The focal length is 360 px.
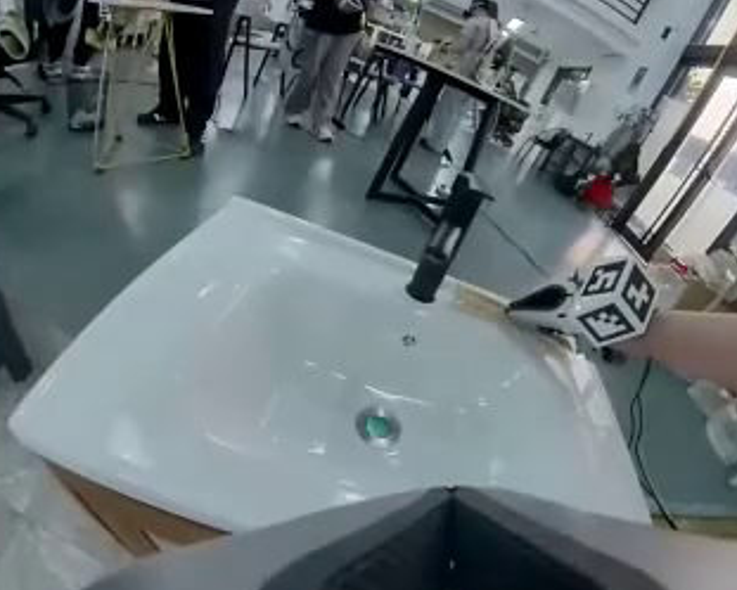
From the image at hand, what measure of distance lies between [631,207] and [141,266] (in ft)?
13.78

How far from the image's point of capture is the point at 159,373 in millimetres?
295

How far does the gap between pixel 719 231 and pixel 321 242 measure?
11.097ft

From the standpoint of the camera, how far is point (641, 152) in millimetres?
3219

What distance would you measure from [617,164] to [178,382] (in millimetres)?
4434

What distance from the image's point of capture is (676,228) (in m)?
2.60

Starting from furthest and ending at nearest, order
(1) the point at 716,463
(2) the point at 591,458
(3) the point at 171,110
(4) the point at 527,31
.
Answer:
1. (4) the point at 527,31
2. (3) the point at 171,110
3. (1) the point at 716,463
4. (2) the point at 591,458

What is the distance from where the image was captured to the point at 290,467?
10.46 inches

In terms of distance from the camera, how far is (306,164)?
6.585 feet

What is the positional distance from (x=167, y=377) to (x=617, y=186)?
14.516 feet

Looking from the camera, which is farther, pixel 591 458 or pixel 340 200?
pixel 340 200

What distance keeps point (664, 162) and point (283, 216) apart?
13.693 ft

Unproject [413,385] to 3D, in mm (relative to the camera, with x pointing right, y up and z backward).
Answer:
(45, -95, -367)

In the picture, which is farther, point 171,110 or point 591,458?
point 171,110

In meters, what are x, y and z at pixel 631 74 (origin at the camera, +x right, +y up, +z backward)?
(3.042, 2.831, -3.267)

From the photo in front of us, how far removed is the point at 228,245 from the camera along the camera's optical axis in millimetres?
446

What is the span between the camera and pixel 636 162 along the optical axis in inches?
125.60

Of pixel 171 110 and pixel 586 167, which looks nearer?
pixel 171 110

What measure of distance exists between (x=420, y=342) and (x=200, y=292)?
24.9 cm

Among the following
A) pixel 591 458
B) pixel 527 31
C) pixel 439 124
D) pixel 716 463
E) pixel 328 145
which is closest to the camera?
pixel 591 458

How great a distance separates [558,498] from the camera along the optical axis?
0.29 m

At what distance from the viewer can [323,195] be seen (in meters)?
1.77

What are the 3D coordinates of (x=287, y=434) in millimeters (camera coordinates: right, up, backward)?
(-70, -114, -289)
